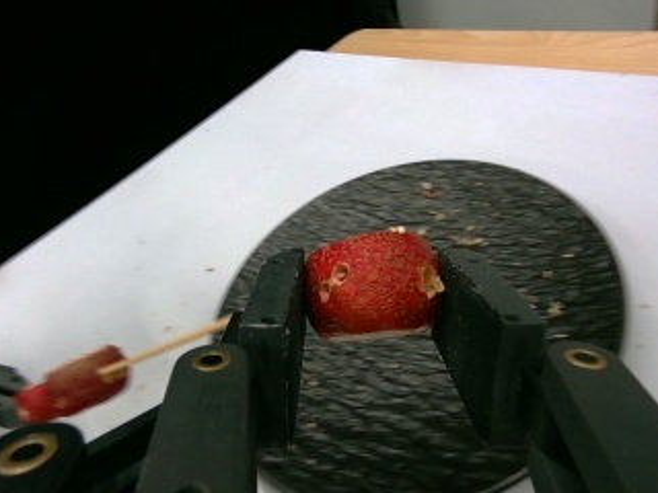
> Of the surface at [286, 325] and the surface at [362, 428], which is a longer way from the camera?
surface at [362, 428]
> Distance from the surface at [422, 255] to the surface at [408, 471]? (Unit: cm) A rough figure will do. Leave out the unit.
11
> camera to the surface at [478, 48] distance pls
(Unit: cm) A rough figure will do. Leave out the unit.
46
> Along the viewing direction, how far away is the surface at [656, 120]? (Unit: cm) A rough figure will do. Leave out the unit.
27
> Checking: how far is the surface at [422, 255] from my camera right now? (Unit: cm) A rough figure will do. Leave out the unit.
10
> Identify the one closer to the camera: the surface at [408, 471] or the surface at [622, 163].
surface at [408, 471]
> Could you tell me how far apart the surface at [656, 120] and the surface at [622, 163] really are? (Unit: cm) A rough figure will do. Leave out the unit.
4
